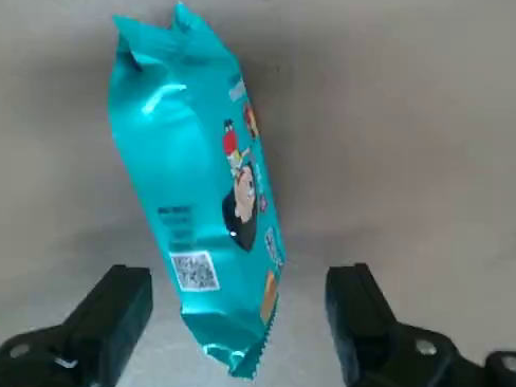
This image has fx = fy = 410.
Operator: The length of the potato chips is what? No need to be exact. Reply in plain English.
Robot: In the real world, the longest dimension of the potato chips is about 122 mm.
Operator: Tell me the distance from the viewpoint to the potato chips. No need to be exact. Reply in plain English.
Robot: The distance from the camera to the potato chips is 126 mm.
